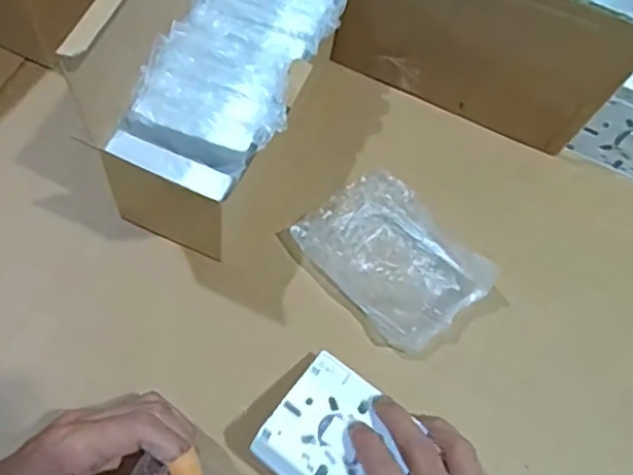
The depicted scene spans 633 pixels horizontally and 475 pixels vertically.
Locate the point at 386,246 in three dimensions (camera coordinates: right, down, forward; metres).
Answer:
(0.052, 0.007, 0.498)

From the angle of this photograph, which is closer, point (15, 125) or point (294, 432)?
point (294, 432)

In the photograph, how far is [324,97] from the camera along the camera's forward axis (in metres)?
0.568

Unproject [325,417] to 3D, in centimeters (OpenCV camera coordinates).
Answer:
(0.4, 11.4, 40.3)

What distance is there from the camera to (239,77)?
1.409 feet

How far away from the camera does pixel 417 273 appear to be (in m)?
0.491

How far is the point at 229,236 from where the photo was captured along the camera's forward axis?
49.0cm

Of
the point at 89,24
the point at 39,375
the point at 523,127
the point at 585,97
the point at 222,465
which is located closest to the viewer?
the point at 89,24

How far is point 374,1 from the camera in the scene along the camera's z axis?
488 millimetres

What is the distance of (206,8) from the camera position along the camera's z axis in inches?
17.92

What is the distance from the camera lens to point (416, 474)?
370 millimetres

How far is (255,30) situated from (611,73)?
0.253 meters

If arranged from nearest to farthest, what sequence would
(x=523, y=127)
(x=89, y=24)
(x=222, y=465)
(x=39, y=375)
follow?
(x=89, y=24), (x=222, y=465), (x=39, y=375), (x=523, y=127)

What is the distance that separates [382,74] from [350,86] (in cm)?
3.0

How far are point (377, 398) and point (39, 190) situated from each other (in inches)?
12.03

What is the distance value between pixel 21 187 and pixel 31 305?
10.0cm

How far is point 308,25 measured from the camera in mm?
461

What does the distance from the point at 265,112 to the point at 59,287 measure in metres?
0.205

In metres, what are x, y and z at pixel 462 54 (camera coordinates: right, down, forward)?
(0.109, -0.141, 0.495)

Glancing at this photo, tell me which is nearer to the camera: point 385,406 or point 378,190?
point 385,406

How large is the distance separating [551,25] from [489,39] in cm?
4.4

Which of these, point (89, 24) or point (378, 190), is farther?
point (378, 190)

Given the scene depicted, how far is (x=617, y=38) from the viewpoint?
0.438 m
